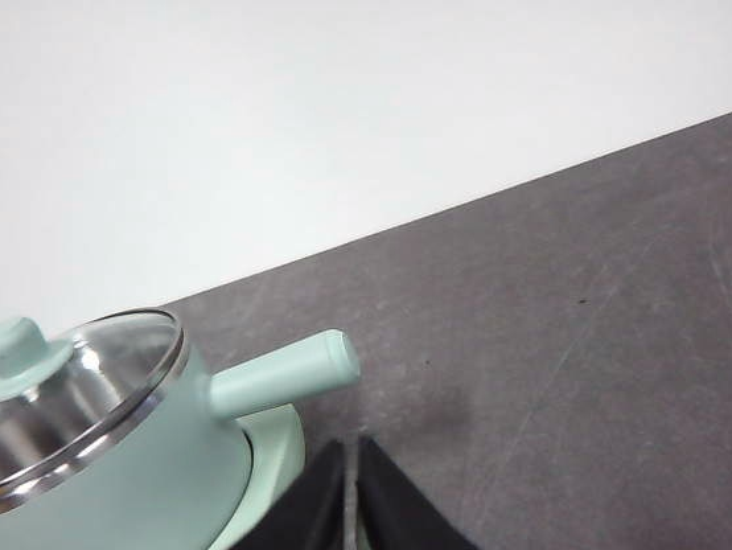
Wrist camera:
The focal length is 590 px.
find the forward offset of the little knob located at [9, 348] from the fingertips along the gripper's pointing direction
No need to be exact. 16 cm
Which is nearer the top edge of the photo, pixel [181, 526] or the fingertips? the fingertips
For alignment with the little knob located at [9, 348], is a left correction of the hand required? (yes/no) yes
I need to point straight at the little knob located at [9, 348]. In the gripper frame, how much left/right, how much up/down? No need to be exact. 17 cm left, 5 cm down
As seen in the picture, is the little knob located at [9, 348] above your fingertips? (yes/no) yes
